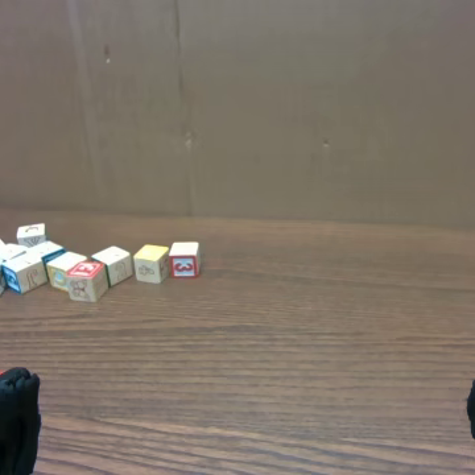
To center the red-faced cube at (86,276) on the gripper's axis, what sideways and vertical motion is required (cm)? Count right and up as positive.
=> [-18.2, -14.5]
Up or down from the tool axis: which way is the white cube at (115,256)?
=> down
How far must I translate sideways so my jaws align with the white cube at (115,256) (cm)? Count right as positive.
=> -16.7
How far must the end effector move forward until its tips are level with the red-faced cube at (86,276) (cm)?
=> 30.1
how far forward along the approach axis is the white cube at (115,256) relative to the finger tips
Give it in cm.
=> 34.4
